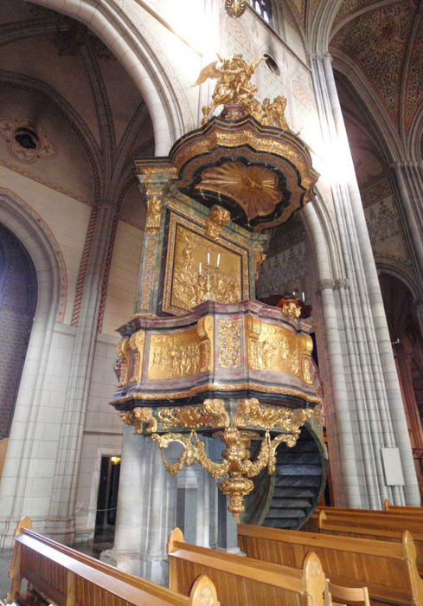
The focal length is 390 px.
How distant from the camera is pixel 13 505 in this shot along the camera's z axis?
7.43m

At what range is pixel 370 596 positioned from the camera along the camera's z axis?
9.53 ft

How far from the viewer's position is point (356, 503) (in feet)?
22.4

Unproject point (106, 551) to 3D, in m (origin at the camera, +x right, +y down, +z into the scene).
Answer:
(-1.11, 2.65, 4.20)

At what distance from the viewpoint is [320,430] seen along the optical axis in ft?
16.6

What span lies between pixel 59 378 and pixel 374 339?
6.75 meters

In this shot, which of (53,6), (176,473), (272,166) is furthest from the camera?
(53,6)

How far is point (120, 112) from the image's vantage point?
10.6m

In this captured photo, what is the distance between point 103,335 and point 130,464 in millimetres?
5474

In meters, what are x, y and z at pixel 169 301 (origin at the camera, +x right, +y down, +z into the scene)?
(-0.52, -0.02, 4.95)

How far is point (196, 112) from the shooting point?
6.66 m

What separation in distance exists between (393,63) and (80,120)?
11.4 meters

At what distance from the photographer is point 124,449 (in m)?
4.52

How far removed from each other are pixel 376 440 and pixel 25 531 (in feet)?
19.4

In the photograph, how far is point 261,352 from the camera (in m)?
3.81

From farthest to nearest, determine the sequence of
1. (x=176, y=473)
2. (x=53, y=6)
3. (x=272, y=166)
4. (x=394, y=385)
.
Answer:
(x=394, y=385) → (x=53, y=6) → (x=272, y=166) → (x=176, y=473)

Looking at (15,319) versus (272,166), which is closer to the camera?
(272,166)

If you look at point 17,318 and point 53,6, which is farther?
point 17,318

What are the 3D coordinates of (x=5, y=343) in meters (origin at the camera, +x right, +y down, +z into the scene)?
(-5.60, 1.09, 10.74)

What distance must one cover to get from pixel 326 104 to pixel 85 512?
11.7 meters

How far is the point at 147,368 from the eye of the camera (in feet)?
13.1

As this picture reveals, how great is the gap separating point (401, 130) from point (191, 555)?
51.7ft

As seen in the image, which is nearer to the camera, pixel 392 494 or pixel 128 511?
pixel 128 511
